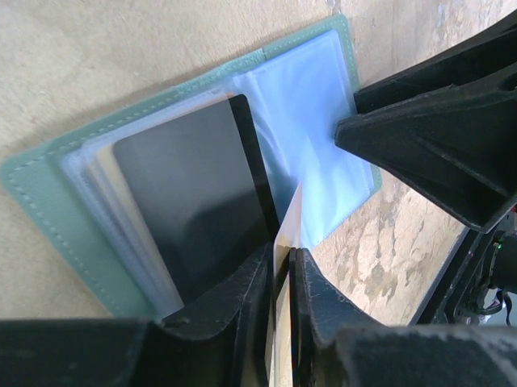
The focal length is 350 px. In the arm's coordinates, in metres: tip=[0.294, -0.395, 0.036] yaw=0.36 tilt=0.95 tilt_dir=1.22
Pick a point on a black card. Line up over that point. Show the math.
Black card: at (190, 161)
Going straight down, the gripper lands at: (253, 240)
Error right in the picture ≈ -0.031 m
Error up in the picture ≈ 0.039 m
Picture right, in the arm's axes = (cos(yaw), sin(yaw)) = (cos(0.36), sin(0.36)) = (0.936, 0.352)
Picture up, in the arm's axes = (-sin(yaw), cos(yaw)) = (-0.352, 0.936)
Move = error right × picture right + error up × picture up = -0.031 × (0.936, 0.352) + 0.039 × (-0.352, 0.936) = (-0.043, 0.026) m
New position = tip + move = (0.294, -0.395) + (-0.043, 0.026) = (0.251, -0.369) m
Length of the move = √((-0.043)² + 0.026²) = 0.050 m
Lined up before the move (within 0.02 m)? 0.050 ≥ 0.02, so no
